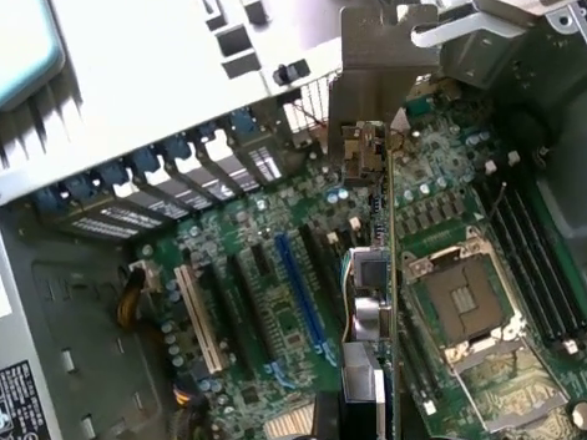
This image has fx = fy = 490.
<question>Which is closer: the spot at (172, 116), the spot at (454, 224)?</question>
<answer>Going with the spot at (172, 116).</answer>
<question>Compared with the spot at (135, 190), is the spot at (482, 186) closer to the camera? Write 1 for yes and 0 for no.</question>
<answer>0</answer>
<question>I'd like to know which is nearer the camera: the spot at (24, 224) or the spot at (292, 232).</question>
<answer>The spot at (24, 224) is nearer the lens.</answer>
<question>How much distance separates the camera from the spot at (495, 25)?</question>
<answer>Around 0.265 metres.</answer>
